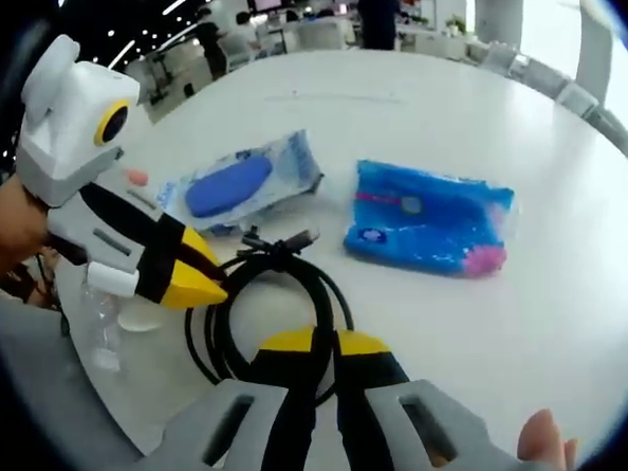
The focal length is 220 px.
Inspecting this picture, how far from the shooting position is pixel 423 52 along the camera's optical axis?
5.837ft

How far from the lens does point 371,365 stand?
73 mm

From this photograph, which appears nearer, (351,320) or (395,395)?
(395,395)

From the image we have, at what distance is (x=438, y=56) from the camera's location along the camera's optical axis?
5.718ft

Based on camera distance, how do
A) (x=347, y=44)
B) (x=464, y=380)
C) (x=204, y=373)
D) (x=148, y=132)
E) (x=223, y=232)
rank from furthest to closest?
(x=347, y=44) > (x=148, y=132) > (x=223, y=232) > (x=204, y=373) > (x=464, y=380)

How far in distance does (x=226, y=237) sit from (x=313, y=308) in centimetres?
10.6

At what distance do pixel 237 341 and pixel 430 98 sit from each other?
1.498 ft

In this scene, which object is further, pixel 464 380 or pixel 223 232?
pixel 223 232

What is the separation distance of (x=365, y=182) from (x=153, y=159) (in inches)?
17.27

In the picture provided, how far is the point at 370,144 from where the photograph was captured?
247mm

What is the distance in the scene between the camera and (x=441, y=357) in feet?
0.368

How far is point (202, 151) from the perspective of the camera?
31.5 centimetres

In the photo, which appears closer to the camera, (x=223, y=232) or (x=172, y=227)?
(x=172, y=227)

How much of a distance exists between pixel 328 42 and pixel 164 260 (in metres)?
2.264

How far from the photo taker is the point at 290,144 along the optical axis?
235 mm

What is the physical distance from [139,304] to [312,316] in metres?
0.181

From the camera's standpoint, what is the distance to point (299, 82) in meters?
0.446

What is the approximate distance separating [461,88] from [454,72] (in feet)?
0.609

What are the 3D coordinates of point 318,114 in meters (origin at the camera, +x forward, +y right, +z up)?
(0.314, 0.006, 0.187)

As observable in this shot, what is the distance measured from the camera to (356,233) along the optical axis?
0.165m

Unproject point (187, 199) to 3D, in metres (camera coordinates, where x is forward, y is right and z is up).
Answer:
(0.230, -0.147, 0.041)

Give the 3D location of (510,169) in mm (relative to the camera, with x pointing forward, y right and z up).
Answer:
(191, 243, 81)

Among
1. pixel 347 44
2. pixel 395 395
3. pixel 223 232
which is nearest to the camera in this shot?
pixel 395 395
